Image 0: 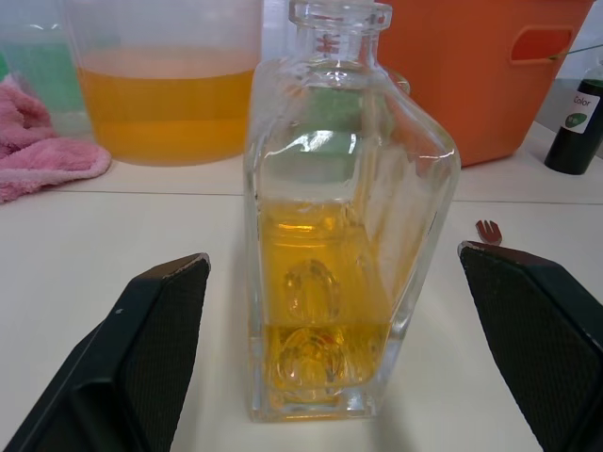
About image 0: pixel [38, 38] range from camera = 31.4 centimetres
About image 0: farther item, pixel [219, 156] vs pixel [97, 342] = Pixel [219, 156]
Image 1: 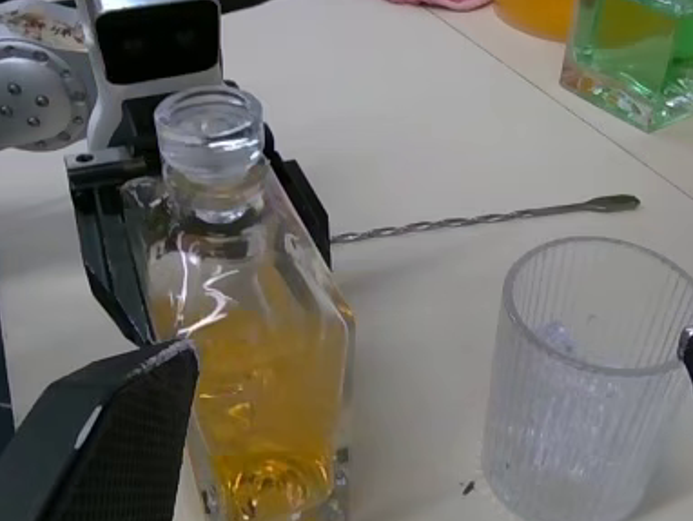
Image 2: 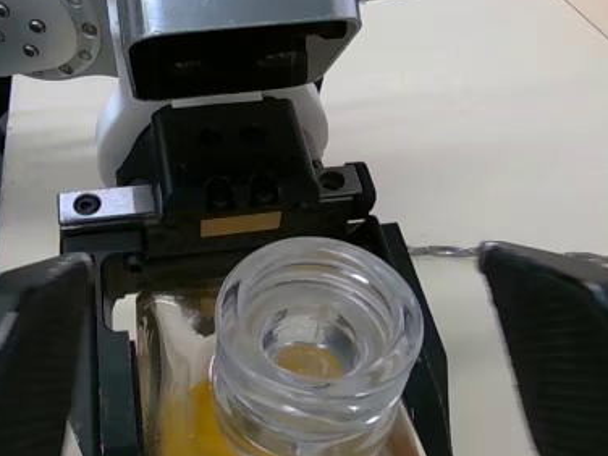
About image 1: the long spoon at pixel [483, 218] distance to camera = 41.8 centimetres
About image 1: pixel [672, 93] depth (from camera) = 48.6 centimetres
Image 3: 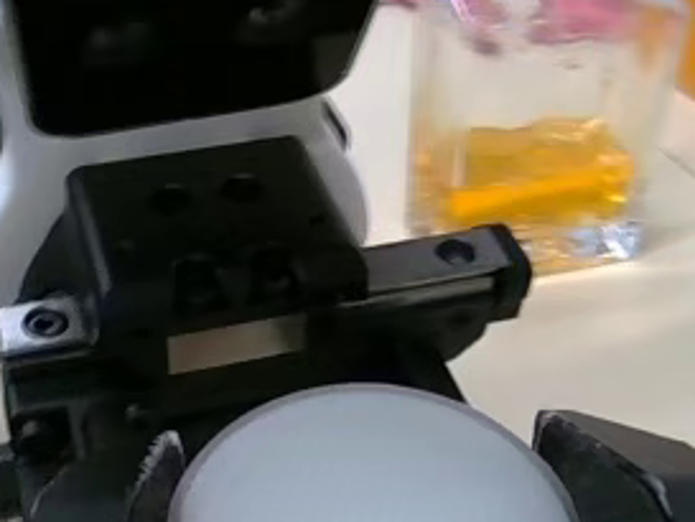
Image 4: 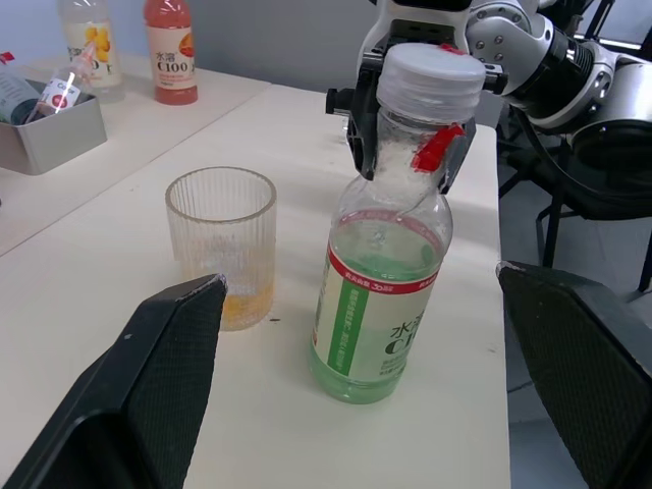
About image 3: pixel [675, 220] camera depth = 48.1 centimetres
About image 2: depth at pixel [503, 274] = 9.8 centimetres
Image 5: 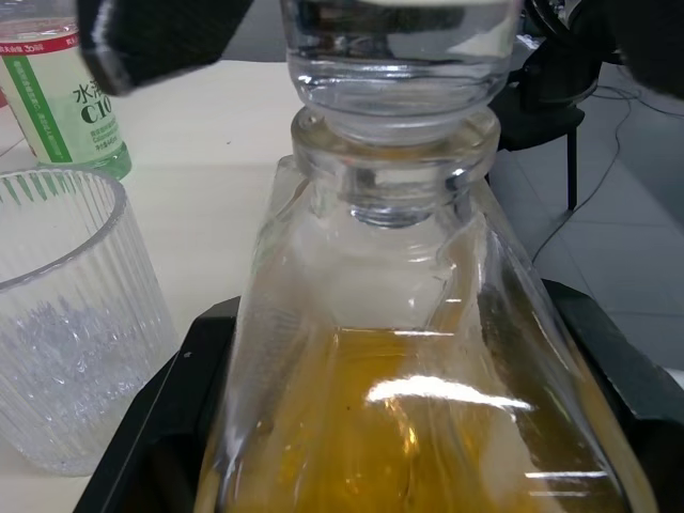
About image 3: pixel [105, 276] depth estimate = 12.4 centimetres
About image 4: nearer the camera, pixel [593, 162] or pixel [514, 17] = Pixel [514, 17]
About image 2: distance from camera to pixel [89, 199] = 14.2 centimetres
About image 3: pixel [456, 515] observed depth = 8.5 centimetres
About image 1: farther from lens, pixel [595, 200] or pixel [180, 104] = Pixel [595, 200]
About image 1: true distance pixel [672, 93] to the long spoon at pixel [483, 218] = 18.2 centimetres
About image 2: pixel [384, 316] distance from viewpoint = 9.7 centimetres
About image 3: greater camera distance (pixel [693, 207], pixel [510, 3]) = Pixel [693, 207]
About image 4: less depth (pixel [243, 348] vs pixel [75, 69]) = Pixel [243, 348]
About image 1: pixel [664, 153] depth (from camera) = 47.3 centimetres
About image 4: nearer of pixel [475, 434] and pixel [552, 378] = Pixel [552, 378]
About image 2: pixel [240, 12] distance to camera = 9.9 centimetres
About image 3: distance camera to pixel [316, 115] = 14.6 centimetres
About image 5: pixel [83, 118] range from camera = 28.3 centimetres
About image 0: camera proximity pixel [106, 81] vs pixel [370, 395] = Pixel [370, 395]
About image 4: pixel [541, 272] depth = 8.5 centimetres
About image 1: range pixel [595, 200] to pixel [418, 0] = 32.7 centimetres
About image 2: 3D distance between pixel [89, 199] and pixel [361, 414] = 8.2 centimetres
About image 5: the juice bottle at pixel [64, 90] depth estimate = 27.0 centimetres
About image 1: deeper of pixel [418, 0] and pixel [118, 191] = Pixel [418, 0]
